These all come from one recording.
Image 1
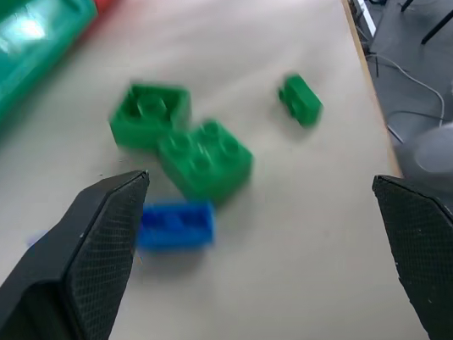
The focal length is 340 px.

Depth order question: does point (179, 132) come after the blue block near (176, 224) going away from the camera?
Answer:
Yes.
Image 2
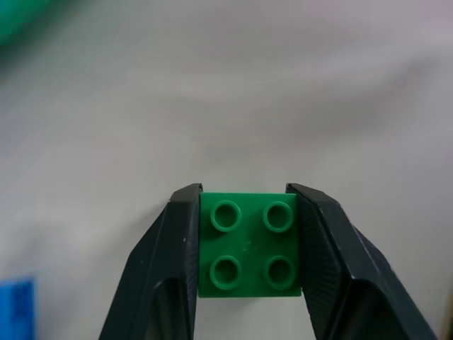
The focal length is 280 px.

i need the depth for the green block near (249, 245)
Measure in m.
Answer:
0.083
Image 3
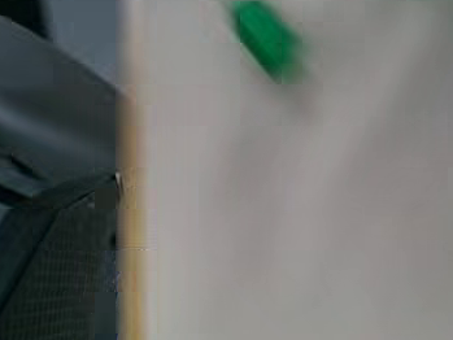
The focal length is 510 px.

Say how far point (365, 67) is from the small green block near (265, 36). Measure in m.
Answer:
0.037
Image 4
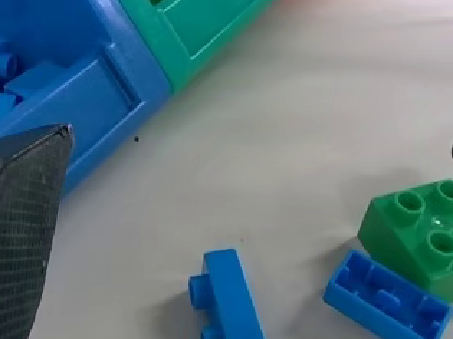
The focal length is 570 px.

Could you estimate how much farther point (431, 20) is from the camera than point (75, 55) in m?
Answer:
0.108
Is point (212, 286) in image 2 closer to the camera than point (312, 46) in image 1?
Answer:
Yes.
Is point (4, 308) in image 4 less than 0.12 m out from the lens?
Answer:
Yes.
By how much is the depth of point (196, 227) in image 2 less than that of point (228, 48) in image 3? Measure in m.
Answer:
0.108
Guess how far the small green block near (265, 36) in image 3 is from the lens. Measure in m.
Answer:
0.180
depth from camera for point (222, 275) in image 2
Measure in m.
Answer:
0.081
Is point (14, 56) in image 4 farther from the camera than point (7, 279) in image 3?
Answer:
Yes.
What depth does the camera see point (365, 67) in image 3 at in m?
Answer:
0.176
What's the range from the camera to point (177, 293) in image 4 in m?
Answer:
0.172
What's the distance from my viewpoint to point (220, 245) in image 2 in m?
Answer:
0.083
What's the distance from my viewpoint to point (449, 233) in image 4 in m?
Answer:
0.174
